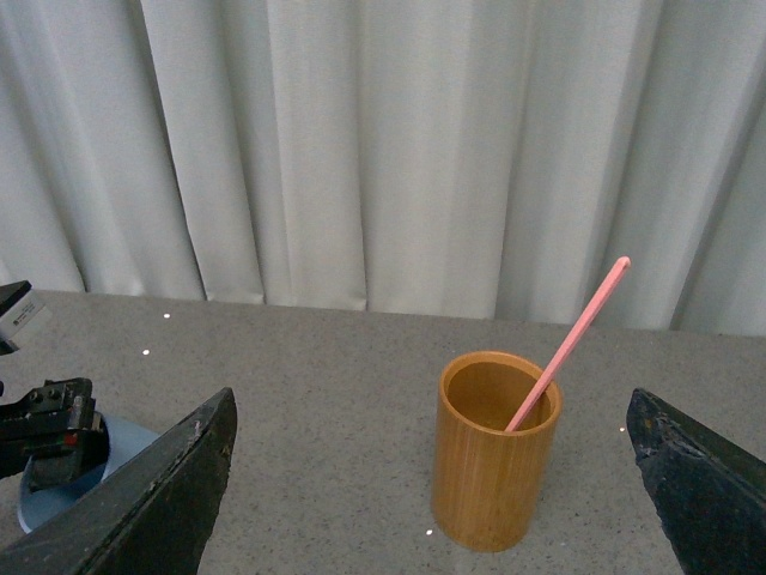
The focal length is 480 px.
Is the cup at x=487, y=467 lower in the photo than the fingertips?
Yes
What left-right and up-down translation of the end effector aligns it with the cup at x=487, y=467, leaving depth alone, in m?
Right: 0.059 m and down: 0.184 m
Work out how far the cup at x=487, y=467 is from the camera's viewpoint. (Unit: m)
0.310 m
